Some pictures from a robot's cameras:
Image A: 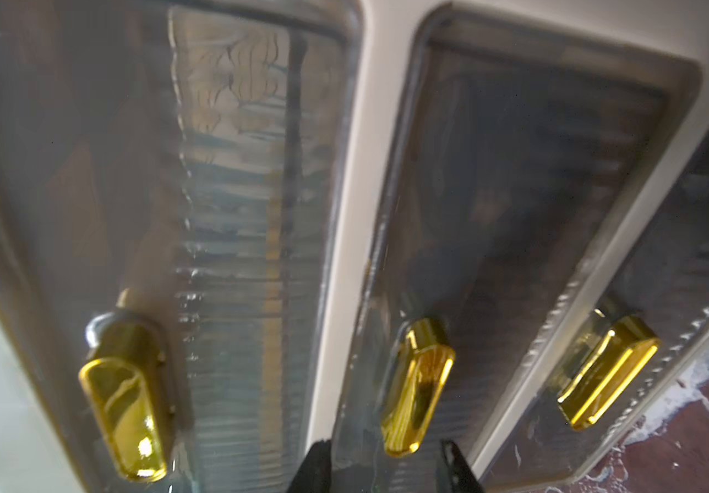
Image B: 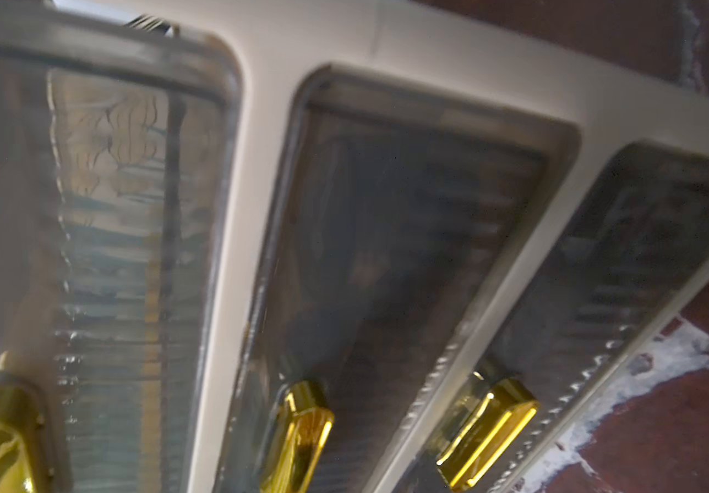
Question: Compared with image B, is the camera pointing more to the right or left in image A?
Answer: left

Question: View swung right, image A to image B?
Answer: yes

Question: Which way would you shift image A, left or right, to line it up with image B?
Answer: left

